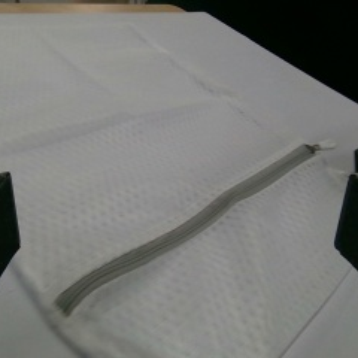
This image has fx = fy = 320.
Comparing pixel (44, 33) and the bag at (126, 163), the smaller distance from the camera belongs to the bag at (126, 163).
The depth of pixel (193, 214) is 0.233 m.
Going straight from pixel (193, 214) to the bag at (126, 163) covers 0.065 m.
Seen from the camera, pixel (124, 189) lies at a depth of 0.228 m.
